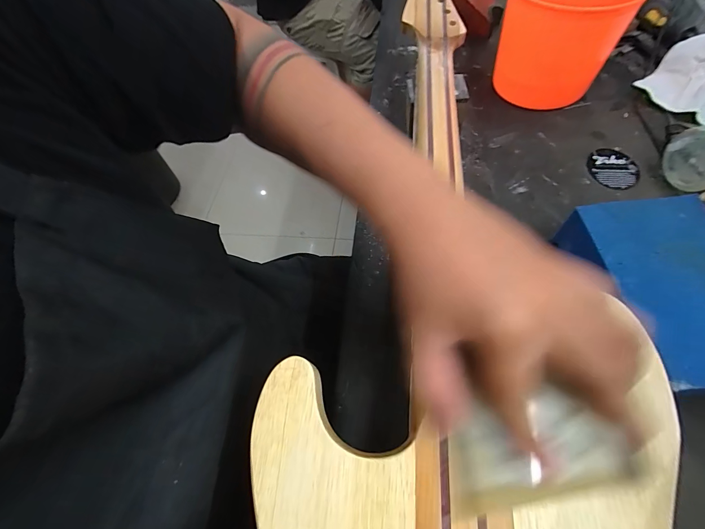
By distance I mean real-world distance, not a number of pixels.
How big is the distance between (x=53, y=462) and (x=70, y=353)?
2.84 inches

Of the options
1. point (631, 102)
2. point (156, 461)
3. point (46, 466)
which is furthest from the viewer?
point (631, 102)

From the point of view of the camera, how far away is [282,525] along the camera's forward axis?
0.627 ft

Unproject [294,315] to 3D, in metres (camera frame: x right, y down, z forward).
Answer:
(-0.084, 0.074, 0.458)

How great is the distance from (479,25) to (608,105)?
249 millimetres

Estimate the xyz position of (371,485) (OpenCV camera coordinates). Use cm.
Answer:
(1.2, 13.8, 19.8)

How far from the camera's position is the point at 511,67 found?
1.357 feet

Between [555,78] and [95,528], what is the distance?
0.59 meters

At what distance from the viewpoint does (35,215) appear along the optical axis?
0.16 meters

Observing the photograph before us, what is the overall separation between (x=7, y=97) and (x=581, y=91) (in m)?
0.56

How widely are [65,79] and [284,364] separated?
21.5 cm

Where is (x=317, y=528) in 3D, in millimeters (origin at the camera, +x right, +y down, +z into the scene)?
(-21, 157, 190)

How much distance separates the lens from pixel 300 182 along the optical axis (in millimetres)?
1247

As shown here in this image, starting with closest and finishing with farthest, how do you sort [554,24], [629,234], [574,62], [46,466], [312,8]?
1. [46,466]
2. [629,234]
3. [554,24]
4. [574,62]
5. [312,8]

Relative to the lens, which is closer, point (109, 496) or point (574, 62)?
point (109, 496)

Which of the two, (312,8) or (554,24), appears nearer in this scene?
(554,24)

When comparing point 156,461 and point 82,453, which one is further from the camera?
point 156,461

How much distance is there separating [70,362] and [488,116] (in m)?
0.51

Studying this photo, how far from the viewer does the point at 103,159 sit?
0.20m

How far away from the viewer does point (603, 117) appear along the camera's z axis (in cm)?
42.5

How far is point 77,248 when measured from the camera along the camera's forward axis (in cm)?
17.2

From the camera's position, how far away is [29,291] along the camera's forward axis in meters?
0.14

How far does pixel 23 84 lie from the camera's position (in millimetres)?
157
